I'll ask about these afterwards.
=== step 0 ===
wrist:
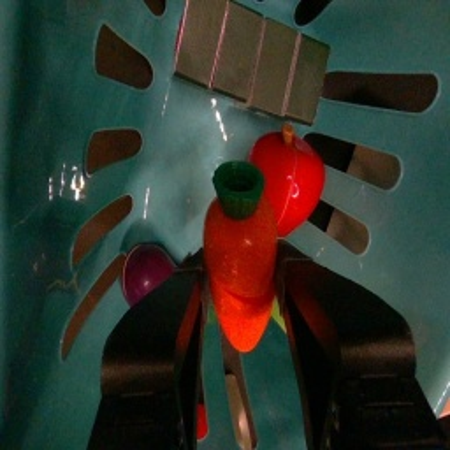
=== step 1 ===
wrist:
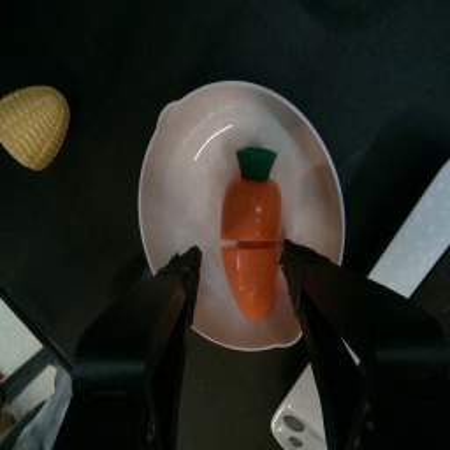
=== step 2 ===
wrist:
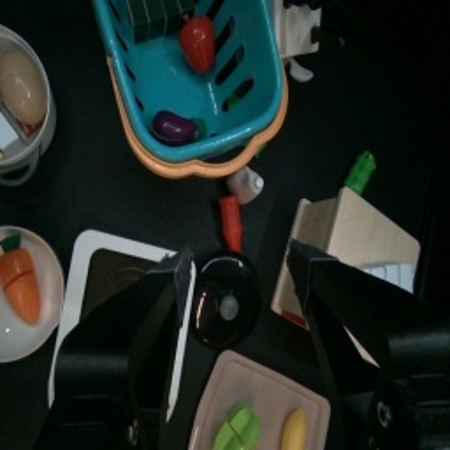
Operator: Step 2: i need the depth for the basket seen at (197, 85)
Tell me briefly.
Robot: The basket seen at (197, 85) sits 42.9 centimetres from the camera.
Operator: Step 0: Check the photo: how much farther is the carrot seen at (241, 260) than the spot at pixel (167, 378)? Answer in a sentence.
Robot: Relative to the camera, the carrot seen at (241, 260) is deeper than the spot at pixel (167, 378) by 3.7 centimetres.
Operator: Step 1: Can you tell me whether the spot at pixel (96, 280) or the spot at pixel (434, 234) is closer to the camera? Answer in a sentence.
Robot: Between the spot at pixel (96, 280) and the spot at pixel (434, 234), the lens is nearest to the spot at pixel (434, 234).
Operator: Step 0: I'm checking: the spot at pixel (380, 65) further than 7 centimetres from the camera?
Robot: Yes
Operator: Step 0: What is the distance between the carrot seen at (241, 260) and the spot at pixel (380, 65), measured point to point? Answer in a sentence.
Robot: The 3D distance between the carrot seen at (241, 260) and the spot at pixel (380, 65) comes to 12.1 centimetres.
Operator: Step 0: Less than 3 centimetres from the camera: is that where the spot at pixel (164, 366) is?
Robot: No
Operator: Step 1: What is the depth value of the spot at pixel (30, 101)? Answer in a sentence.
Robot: Looking through the camera, the spot at pixel (30, 101) is about 17.8 centimetres away.
